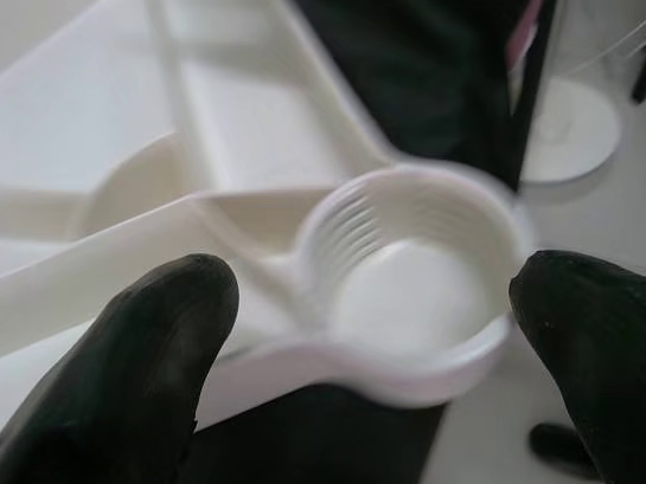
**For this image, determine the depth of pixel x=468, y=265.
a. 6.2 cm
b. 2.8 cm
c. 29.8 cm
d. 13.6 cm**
d

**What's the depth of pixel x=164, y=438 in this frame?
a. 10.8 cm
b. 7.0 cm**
b

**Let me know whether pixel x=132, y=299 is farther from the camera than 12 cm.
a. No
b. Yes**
a

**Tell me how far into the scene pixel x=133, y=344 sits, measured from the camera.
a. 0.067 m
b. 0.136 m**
a

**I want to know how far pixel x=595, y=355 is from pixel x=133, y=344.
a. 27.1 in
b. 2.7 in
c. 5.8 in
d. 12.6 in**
b

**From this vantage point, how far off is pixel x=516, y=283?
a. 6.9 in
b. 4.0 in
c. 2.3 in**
b

